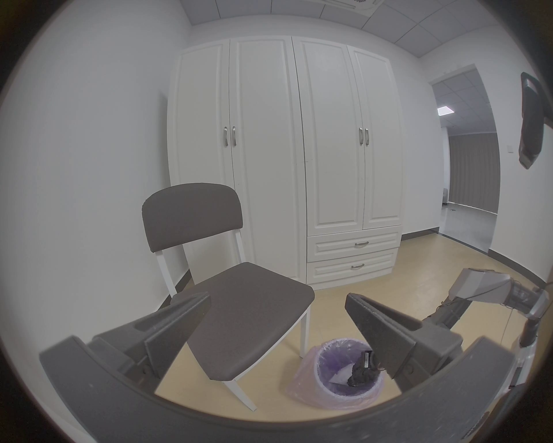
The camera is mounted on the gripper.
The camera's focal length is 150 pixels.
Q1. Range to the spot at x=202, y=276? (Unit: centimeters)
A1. Looking through the camera, the spot at x=202, y=276 is about 92.2 cm away.

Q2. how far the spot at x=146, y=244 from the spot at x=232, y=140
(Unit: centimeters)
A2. A string stretched from the spot at x=146, y=244 to the spot at x=232, y=140 would measure 81.1 cm.

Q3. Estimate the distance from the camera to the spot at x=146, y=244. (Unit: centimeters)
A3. The depth of the spot at x=146, y=244 is 73.7 cm.

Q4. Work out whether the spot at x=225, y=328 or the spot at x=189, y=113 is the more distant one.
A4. Of the spot at x=225, y=328 and the spot at x=189, y=113, the one sitting further away is the spot at x=189, y=113.

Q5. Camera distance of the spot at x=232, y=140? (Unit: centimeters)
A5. The distance from the camera to the spot at x=232, y=140 is 72.9 cm.

